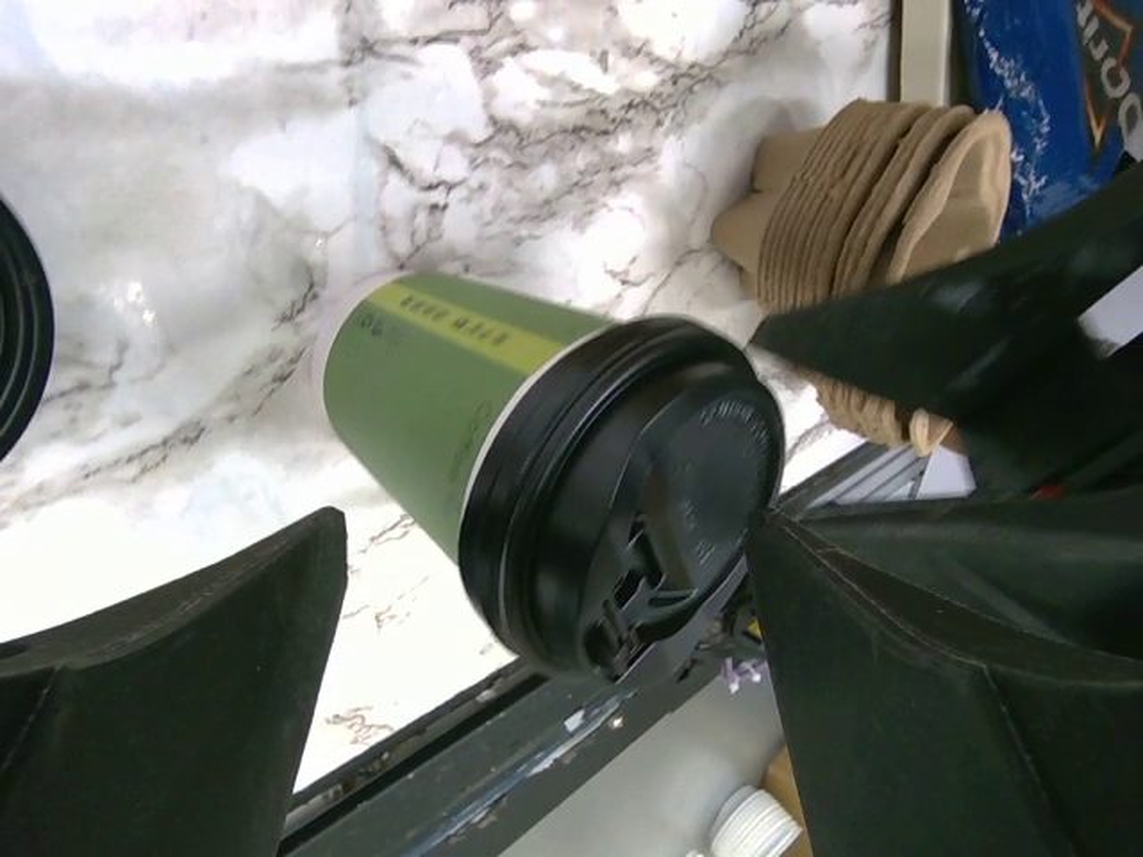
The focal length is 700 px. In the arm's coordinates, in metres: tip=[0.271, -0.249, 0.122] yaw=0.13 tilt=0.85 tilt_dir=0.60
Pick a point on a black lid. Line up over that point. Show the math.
Black lid: at (625, 477)
Where the gripper would land: (546, 525)
Gap right in the picture: about 0.006 m
Gap up in the picture: about 0.017 m
Picture right, in the arm's axes = (cos(yaw), sin(yaw)) = (cos(0.13), sin(0.13)) = (0.992, 0.130)
Picture up, in the arm's axes = (-sin(yaw), cos(yaw)) = (-0.130, 0.992)
Move = gap right * picture right + gap up * picture up = 0.006 * (0.992, 0.130) + 0.017 * (-0.130, 0.992) = (0.004, 0.018) m
Target = tip + move = (0.271, -0.249) + (0.004, 0.018) = (0.275, -0.231) m
Length of the move = sqrt(0.004^2 + 0.018^2) = 0.018 m
Lined up already (within 0.02 m)? 0.018 < 0.02, so yes
